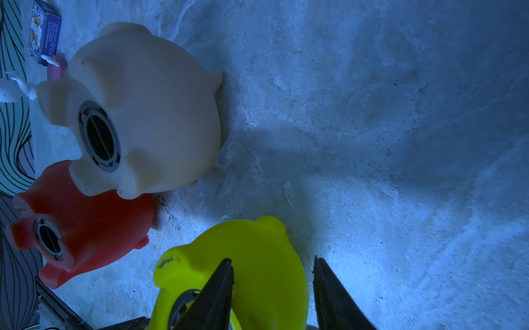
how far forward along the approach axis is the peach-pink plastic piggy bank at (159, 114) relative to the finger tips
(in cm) 5 centimeters.
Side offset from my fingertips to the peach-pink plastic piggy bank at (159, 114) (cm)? Left: 7 centimeters.
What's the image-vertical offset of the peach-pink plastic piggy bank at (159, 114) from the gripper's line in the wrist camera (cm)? Up: 6 centimeters.
